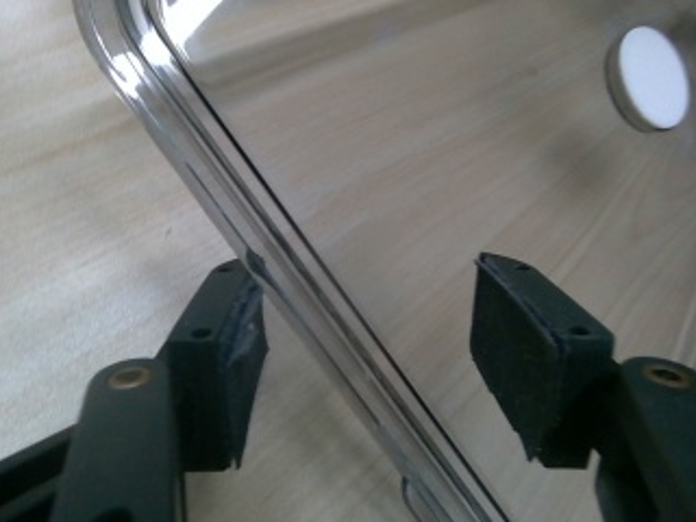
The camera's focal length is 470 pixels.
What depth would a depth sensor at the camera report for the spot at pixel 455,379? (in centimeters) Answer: Approximately 13.5cm
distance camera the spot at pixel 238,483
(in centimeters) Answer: Approximately 10.1cm
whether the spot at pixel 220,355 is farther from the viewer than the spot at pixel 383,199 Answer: No
